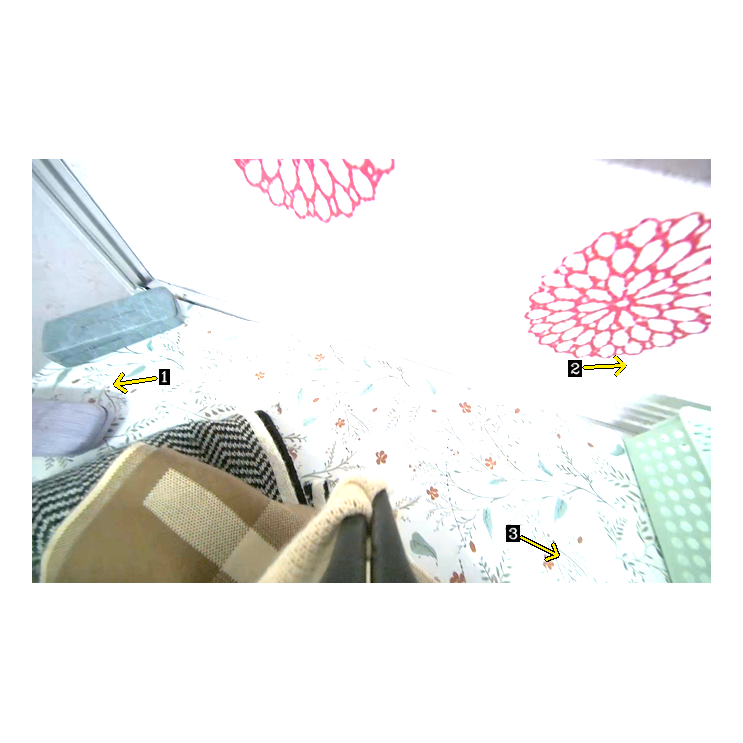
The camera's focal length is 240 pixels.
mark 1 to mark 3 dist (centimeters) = 62.1
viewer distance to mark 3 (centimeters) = 27.3
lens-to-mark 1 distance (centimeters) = 34.8
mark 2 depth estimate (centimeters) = 31.0
